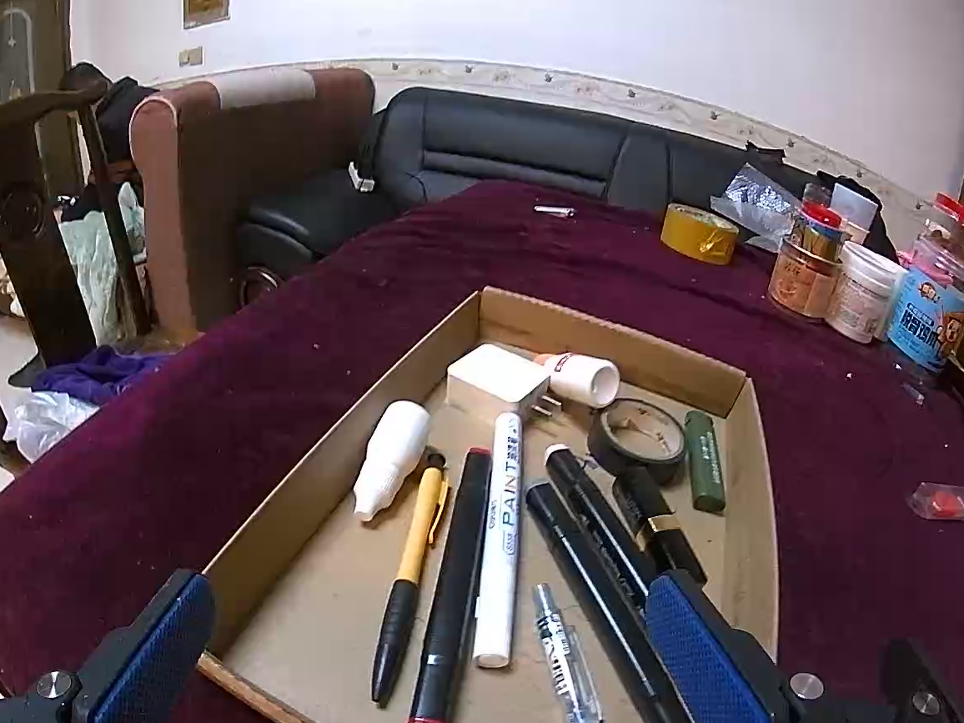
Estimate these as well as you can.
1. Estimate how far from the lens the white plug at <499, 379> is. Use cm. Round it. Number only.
29
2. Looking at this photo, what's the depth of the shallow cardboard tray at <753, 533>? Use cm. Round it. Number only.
21
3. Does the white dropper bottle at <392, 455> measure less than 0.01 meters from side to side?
no
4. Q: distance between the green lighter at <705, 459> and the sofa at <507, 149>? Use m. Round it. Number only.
1.46
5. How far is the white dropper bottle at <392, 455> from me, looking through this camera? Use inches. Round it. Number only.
9
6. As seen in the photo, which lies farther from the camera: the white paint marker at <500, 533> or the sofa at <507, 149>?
sofa
